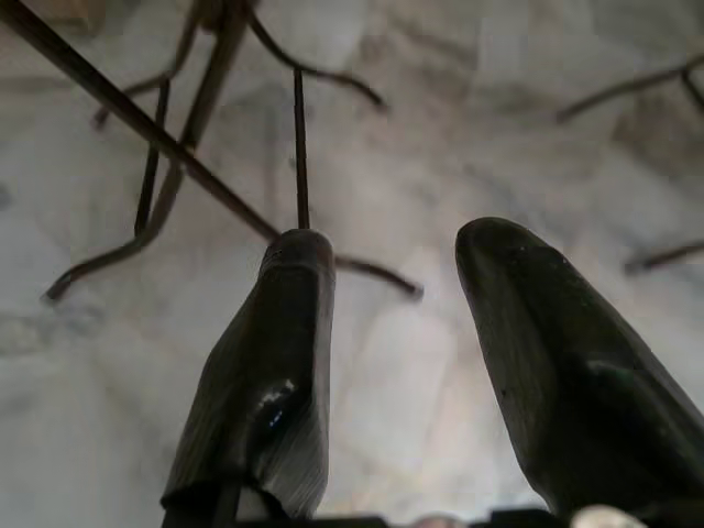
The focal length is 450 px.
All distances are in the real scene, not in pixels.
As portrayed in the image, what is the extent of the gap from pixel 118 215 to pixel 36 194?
17.2 cm

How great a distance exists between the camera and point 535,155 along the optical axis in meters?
0.91

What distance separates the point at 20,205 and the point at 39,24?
63.9cm

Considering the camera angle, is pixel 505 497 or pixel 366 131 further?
pixel 366 131

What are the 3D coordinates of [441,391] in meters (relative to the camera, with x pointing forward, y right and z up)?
(0.709, 0.147, -0.211)

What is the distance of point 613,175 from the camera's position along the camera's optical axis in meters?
0.89

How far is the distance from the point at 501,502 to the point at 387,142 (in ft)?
2.19

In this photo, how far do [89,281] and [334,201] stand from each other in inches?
18.37

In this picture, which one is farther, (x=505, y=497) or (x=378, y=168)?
(x=378, y=168)

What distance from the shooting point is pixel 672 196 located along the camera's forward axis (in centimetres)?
87.4

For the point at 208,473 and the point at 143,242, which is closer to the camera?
the point at 208,473

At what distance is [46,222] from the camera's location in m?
0.83

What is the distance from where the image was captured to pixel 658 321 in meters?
0.77

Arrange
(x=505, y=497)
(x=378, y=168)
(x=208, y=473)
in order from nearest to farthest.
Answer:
(x=208, y=473) < (x=505, y=497) < (x=378, y=168)

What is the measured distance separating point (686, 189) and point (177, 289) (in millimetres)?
1007

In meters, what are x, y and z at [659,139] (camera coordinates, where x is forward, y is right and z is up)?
(0.939, 0.662, 0.255)

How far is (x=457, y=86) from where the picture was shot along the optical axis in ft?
3.29

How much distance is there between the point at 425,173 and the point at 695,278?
531 mm

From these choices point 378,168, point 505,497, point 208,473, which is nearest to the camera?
point 208,473

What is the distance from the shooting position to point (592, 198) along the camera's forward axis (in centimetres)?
86.7

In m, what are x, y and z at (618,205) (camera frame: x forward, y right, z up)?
(0.863, 0.527, 0.105)

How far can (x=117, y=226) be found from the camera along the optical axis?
835 millimetres

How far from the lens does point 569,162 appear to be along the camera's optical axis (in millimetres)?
905
